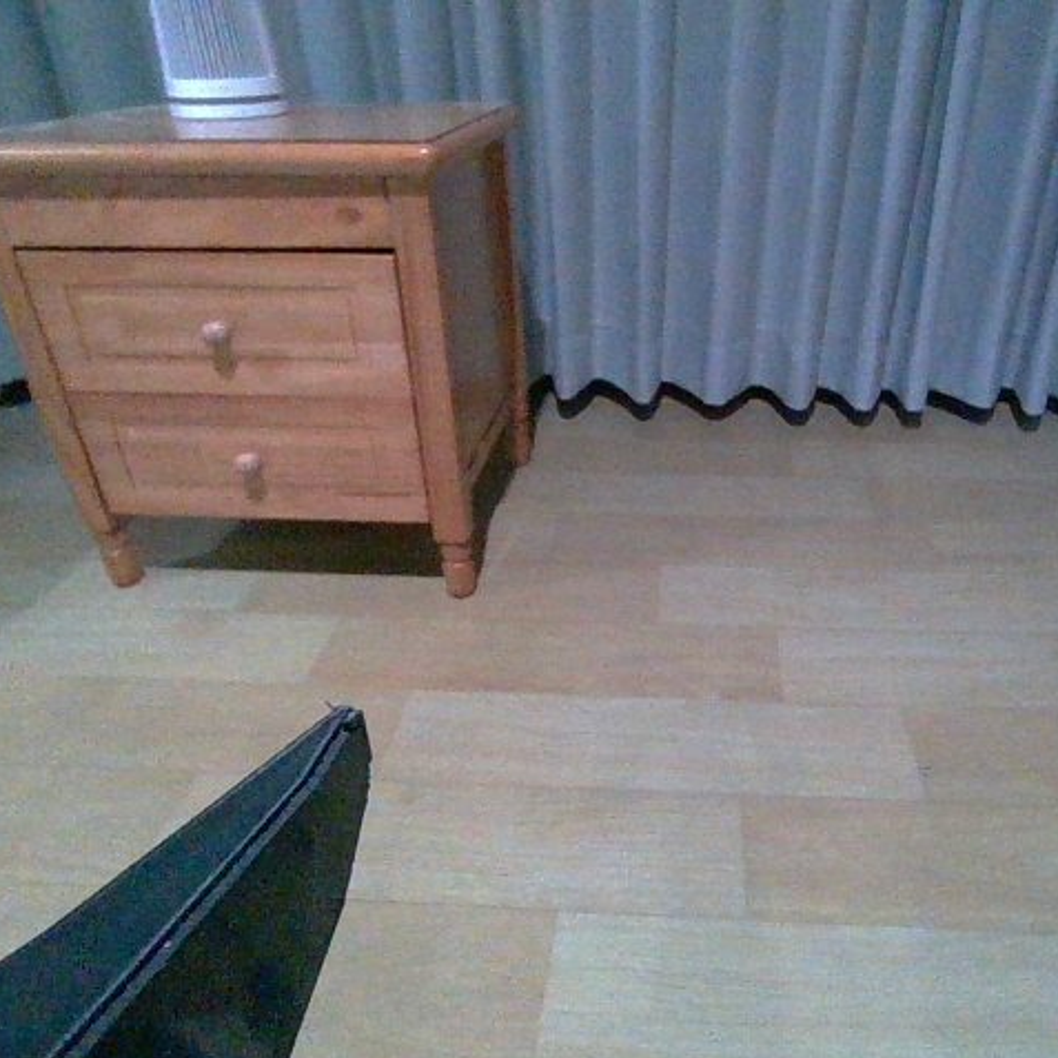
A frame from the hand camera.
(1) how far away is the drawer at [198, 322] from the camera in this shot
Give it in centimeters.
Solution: ~84.3 centimeters
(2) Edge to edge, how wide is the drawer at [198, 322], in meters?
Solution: ~0.136 meters
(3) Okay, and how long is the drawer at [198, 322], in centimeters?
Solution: ~34.9 centimeters
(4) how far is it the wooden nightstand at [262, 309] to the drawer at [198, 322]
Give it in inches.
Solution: ~2.6 inches
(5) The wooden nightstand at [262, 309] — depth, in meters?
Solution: ~0.836 meters
